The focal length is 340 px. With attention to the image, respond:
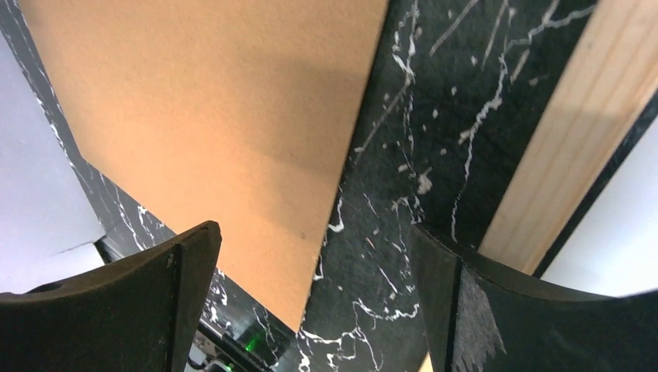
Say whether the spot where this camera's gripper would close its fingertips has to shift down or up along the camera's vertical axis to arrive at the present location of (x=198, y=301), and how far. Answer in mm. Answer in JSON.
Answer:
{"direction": "down", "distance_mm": 24}

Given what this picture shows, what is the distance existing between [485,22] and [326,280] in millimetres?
166

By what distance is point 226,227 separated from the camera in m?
0.250

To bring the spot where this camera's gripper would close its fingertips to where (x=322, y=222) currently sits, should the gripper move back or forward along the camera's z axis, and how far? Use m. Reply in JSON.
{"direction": "forward", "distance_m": 0.032}

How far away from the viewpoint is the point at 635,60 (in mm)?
80

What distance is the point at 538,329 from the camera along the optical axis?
5.9cm

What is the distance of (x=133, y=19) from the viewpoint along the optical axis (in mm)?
193

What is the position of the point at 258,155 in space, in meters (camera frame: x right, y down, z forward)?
(-0.039, -0.019, 0.187)

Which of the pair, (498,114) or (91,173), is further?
(91,173)

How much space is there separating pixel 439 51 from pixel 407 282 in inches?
4.43

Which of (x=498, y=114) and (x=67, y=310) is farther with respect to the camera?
(x=498, y=114)

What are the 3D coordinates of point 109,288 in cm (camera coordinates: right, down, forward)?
(-4.9, 2.2, 7.4)

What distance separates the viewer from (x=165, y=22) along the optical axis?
17.8 centimetres

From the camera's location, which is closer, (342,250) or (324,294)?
(342,250)

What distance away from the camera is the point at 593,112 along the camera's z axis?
8.9 cm

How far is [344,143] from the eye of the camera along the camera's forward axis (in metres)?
0.145

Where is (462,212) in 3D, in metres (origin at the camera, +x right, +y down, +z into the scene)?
(0.053, 0.009, 0.134)

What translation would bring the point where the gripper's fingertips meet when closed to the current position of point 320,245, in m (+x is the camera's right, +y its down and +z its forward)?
(0.003, 0.014, 0.043)

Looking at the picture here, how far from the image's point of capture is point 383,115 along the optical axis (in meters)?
0.133

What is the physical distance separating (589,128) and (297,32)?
0.105 metres

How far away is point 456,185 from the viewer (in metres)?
0.129

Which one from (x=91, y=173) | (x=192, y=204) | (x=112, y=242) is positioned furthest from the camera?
(x=112, y=242)

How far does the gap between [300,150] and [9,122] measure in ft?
1.412

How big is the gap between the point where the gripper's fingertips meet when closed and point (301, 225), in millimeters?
46

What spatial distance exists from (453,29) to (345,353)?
0.742ft

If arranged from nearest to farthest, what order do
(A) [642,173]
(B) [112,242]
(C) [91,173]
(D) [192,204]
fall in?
(A) [642,173], (D) [192,204], (C) [91,173], (B) [112,242]

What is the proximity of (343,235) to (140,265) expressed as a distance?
110 mm
